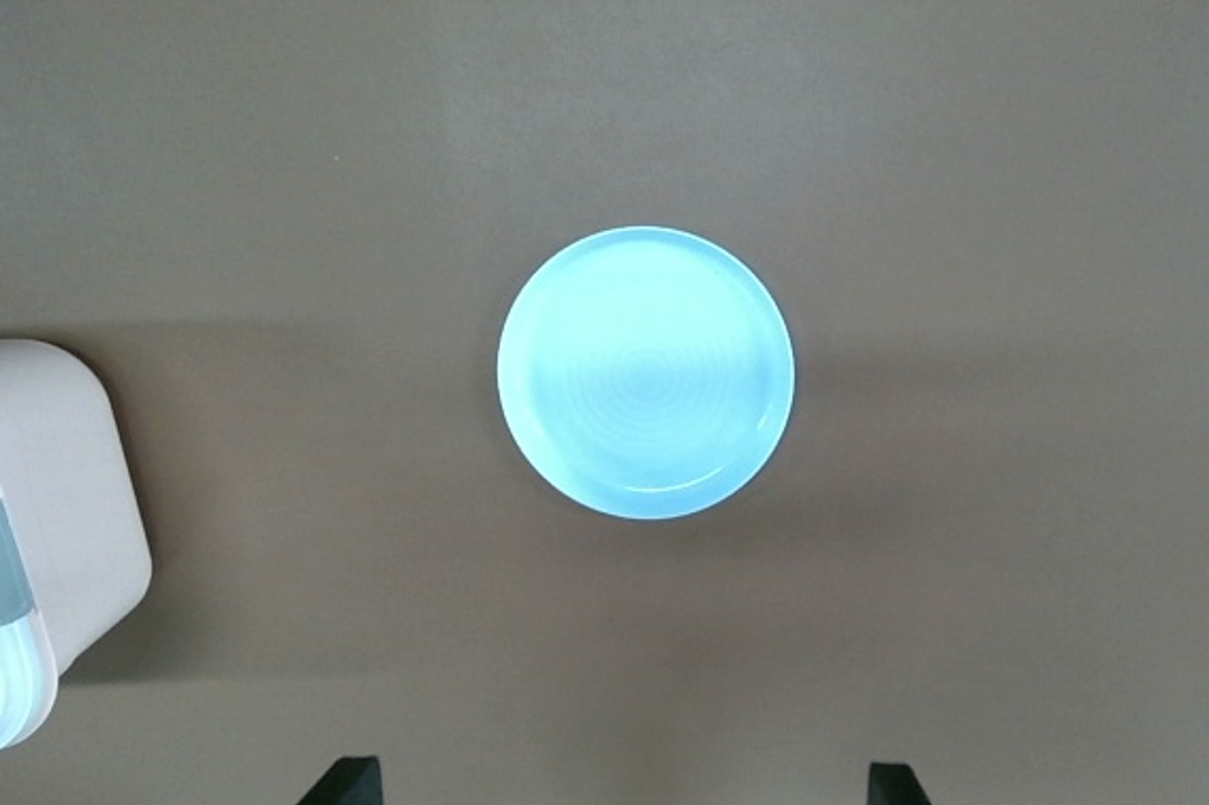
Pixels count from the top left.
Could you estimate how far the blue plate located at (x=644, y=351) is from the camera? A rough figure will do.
20 in
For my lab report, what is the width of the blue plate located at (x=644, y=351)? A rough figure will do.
7 in
